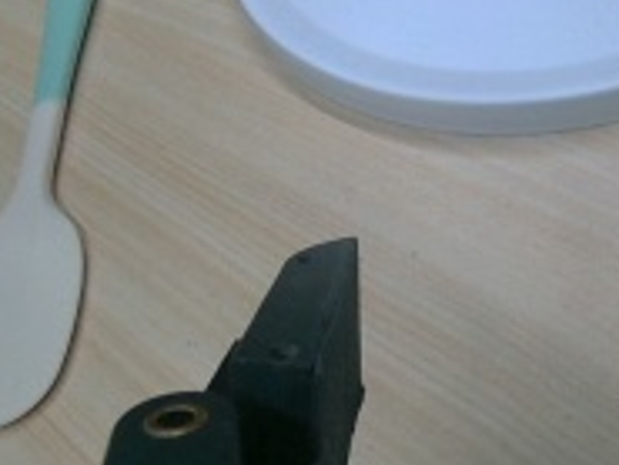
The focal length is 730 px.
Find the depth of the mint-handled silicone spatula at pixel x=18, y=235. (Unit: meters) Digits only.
0.224
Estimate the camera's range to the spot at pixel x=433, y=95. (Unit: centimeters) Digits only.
18.6
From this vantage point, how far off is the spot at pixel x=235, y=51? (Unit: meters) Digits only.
0.240
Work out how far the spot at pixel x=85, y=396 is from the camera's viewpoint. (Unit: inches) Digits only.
7.5
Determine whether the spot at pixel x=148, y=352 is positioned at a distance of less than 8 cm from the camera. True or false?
False
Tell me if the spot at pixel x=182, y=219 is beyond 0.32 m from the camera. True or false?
False
